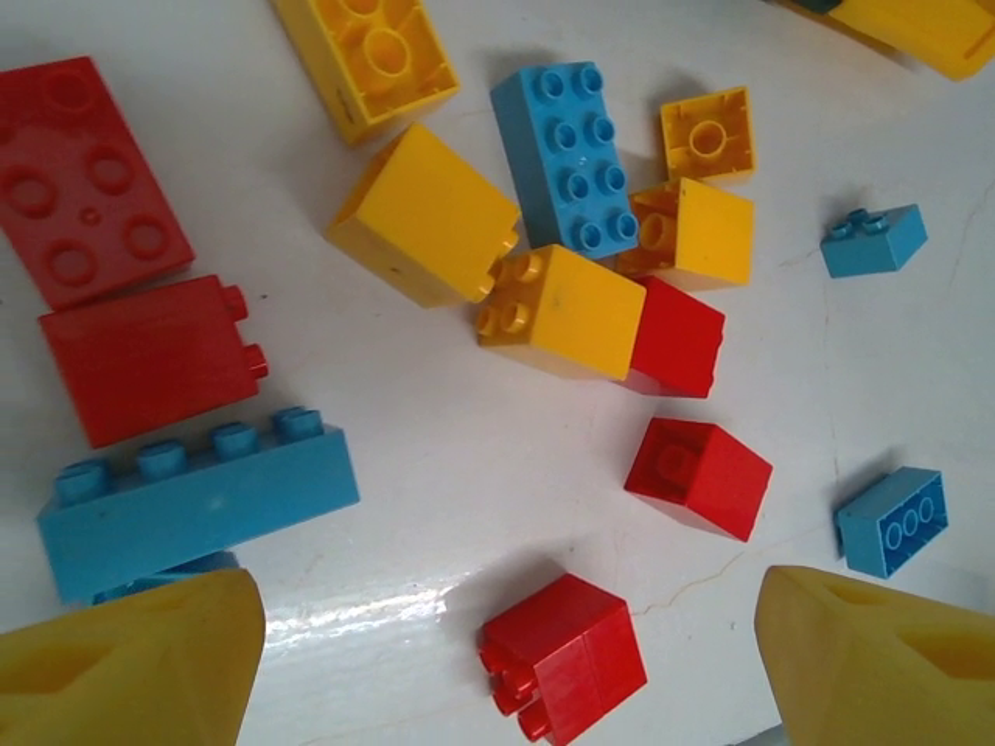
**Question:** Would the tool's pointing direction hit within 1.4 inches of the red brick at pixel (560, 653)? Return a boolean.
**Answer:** false

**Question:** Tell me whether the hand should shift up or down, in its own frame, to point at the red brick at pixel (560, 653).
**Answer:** down

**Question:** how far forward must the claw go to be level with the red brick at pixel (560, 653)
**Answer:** about 5.9 centimeters

